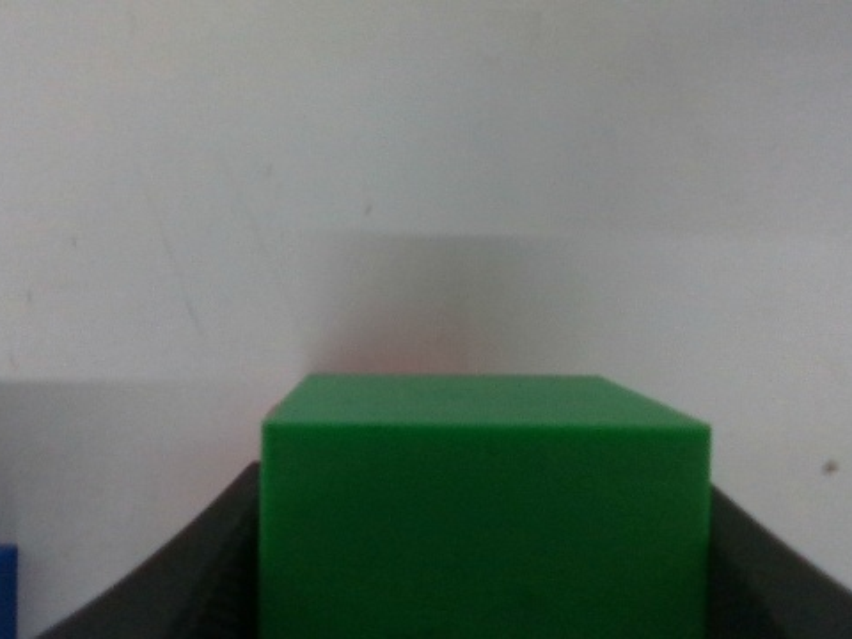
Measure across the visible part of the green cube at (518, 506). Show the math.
Actual size ≈ 5.5 cm
Edges: (261, 506), (707, 506)
Size in pixels = 707 - 261 = 446 px
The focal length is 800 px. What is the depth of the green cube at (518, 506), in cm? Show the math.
Distance from the camera = focal length · actual size / size in pixels = 800 · 5.5 / 446 = 9.9 cm
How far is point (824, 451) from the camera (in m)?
0.228
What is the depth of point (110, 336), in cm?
22.0
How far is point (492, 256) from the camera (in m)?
0.224
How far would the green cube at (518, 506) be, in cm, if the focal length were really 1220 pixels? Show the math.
Distance from the camera = focal length · actual size / size in pixels = 1220 · 5.5 / 446 = 15.0 cm
